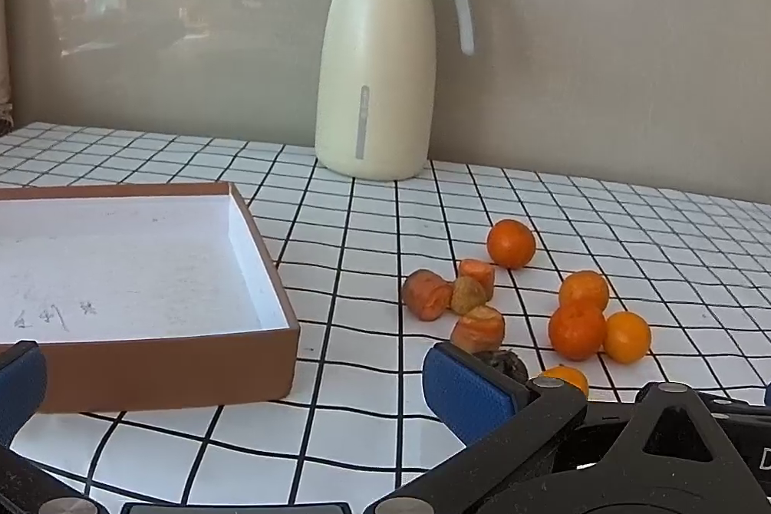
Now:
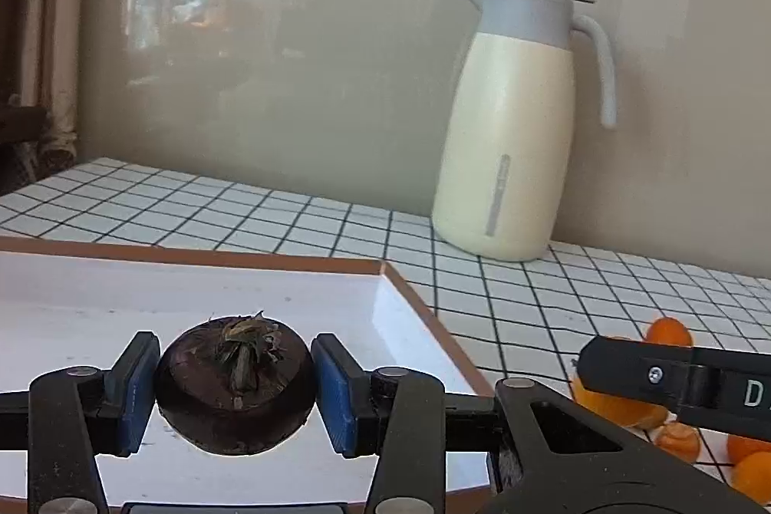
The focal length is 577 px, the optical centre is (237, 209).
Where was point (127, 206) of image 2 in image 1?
[49, 161]
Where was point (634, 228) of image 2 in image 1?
[522, 145]
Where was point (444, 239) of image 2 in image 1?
[324, 165]
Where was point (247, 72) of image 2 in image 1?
[151, 34]
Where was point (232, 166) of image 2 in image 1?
[147, 118]
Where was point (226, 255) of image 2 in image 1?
[101, 188]
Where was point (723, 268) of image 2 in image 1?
[622, 180]
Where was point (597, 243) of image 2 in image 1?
[486, 161]
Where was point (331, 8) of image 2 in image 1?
out of view
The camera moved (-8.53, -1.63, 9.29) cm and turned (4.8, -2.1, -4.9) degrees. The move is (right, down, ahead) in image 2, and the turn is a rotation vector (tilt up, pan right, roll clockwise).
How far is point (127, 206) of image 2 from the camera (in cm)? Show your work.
In image 1: (49, 161)
Lens distortion: too large to triangulate
Estimated depth ≈ 57.5 cm
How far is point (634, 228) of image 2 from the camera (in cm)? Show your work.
In image 1: (522, 145)
Lens distortion: too large to triangulate
Estimated depth ≈ 58.9 cm
